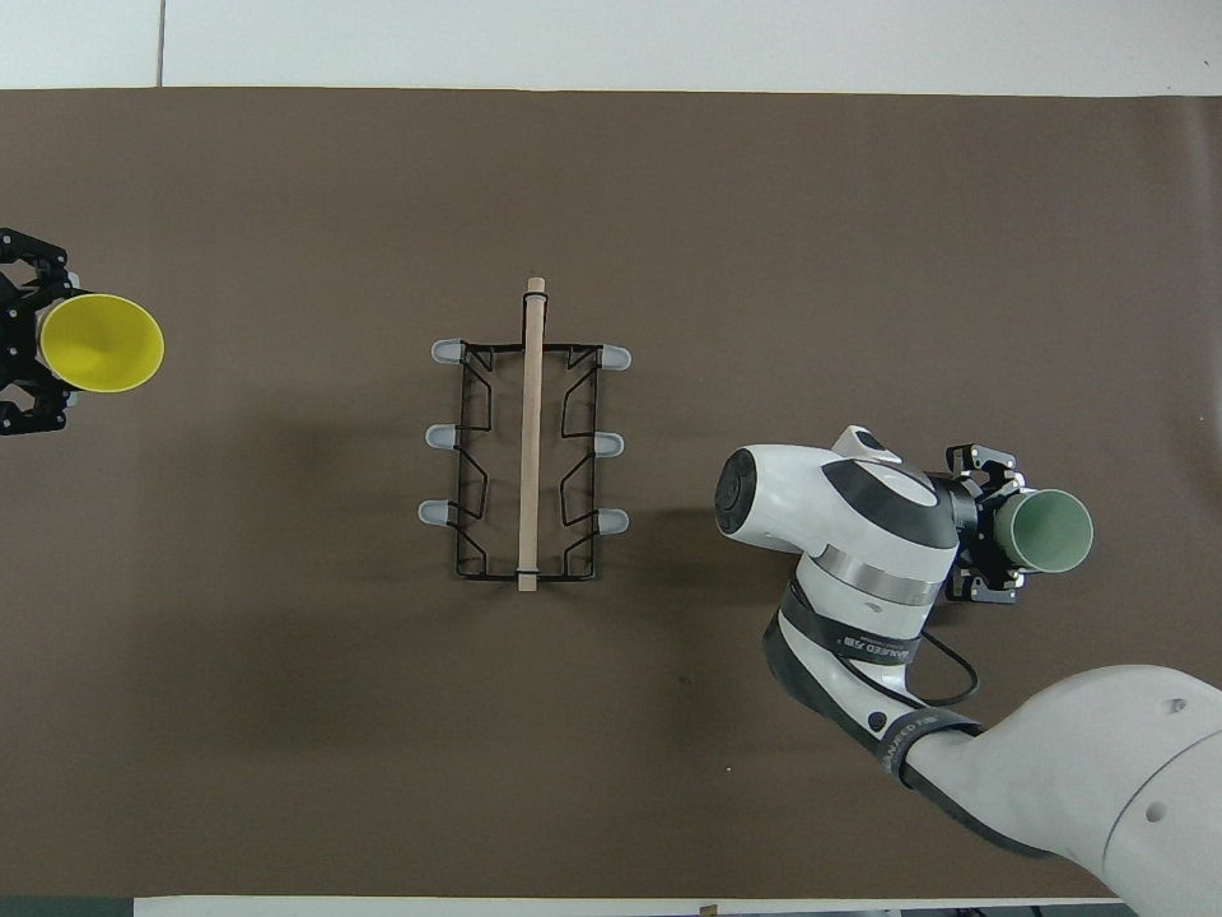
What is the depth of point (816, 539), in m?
0.631
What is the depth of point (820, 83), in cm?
90.3
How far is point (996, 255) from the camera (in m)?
0.879
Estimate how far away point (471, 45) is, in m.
0.912
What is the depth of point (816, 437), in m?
0.861
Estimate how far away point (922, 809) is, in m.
0.818
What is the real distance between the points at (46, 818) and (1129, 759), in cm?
85.4
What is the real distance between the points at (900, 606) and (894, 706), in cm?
6.7
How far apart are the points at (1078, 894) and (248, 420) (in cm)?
90.6
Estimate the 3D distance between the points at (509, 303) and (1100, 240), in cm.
60.0
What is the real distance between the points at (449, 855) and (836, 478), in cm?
49.6
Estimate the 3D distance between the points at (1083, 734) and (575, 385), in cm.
53.2
